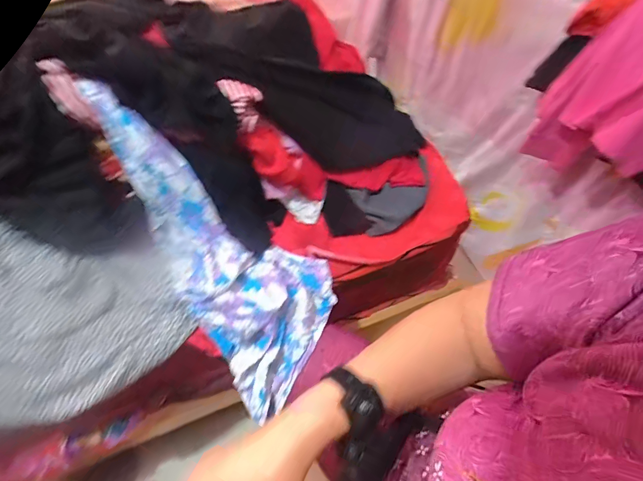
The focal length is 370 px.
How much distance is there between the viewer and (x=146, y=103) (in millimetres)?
457

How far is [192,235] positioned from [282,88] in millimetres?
280

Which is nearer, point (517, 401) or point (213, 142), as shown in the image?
point (517, 401)

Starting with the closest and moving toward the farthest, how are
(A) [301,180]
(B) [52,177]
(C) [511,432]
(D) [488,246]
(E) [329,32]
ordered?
(C) [511,432], (B) [52,177], (A) [301,180], (E) [329,32], (D) [488,246]

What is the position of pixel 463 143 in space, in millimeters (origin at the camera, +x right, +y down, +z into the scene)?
(456, -311, 1175)

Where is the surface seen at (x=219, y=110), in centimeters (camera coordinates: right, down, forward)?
(-13.6, -17.3, 48.7)

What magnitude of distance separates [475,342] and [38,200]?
1.806ft

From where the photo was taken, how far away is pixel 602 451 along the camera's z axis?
18.4cm

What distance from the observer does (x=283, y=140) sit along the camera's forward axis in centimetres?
58.1

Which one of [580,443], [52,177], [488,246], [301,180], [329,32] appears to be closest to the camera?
[580,443]

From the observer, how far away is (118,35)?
463 millimetres

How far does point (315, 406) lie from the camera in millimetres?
281

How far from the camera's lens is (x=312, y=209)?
0.63 meters

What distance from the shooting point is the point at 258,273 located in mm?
546

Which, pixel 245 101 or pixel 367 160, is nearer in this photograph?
pixel 245 101

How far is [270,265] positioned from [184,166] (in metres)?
0.18

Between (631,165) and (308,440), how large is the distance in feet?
2.16

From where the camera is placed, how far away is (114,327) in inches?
18.73

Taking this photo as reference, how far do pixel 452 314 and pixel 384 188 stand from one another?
345mm

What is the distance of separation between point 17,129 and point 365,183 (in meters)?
0.49

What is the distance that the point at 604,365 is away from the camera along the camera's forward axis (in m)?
0.19

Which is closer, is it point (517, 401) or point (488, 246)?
point (517, 401)

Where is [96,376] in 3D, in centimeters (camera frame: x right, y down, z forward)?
(-28.2, 17.0, 45.8)
